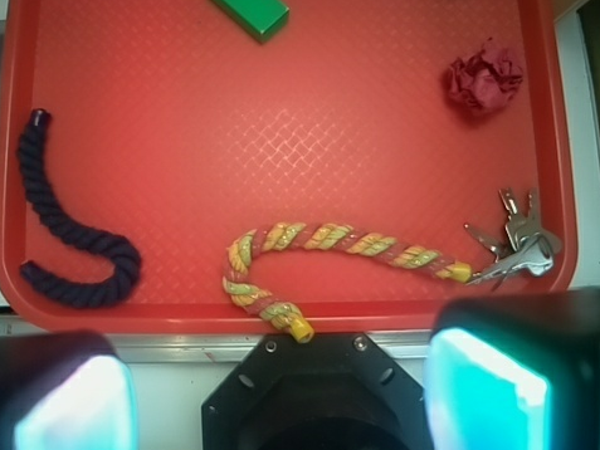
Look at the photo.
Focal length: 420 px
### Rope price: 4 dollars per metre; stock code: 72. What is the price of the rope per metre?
4 dollars

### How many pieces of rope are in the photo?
two

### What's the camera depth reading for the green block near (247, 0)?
29.4 centimetres

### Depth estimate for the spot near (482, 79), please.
28.8 centimetres

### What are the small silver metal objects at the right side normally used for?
opening locks

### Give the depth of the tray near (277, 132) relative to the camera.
29.9 centimetres

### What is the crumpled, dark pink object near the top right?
a crumpled ball of paper

